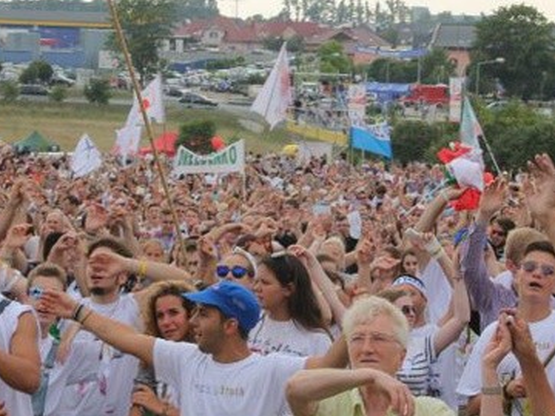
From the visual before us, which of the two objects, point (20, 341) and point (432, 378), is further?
point (432, 378)

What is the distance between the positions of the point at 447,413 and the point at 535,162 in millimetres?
954

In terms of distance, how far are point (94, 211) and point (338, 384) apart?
21.7 feet

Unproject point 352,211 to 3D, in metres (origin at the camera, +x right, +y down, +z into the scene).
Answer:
(0.82, 0.04, 19.05)

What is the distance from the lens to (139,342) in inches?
248

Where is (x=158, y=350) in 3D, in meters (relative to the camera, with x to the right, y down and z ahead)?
(-0.43, 0.52, 6.30)

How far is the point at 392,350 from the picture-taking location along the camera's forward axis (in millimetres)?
5391

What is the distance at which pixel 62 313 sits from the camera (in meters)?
6.14

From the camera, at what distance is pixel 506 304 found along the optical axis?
28.6ft

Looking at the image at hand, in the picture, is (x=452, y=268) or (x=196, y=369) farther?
(x=452, y=268)

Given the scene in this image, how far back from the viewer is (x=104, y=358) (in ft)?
25.7

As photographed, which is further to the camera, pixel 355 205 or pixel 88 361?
pixel 355 205

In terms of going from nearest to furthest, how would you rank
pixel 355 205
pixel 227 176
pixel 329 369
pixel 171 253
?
pixel 329 369 → pixel 171 253 → pixel 355 205 → pixel 227 176

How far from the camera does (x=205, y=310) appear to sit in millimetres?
6153

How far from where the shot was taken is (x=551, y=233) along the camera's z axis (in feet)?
15.2

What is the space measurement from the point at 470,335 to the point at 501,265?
1.89 m

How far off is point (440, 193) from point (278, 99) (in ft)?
66.6

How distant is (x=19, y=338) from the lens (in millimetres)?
6651

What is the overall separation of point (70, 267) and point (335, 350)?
3.95m

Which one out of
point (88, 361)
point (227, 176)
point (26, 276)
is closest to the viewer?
point (88, 361)

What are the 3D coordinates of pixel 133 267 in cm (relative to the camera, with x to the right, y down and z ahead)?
(-65, 27, 781)

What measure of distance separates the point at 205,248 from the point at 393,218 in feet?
29.1

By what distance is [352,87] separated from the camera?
42.5 m
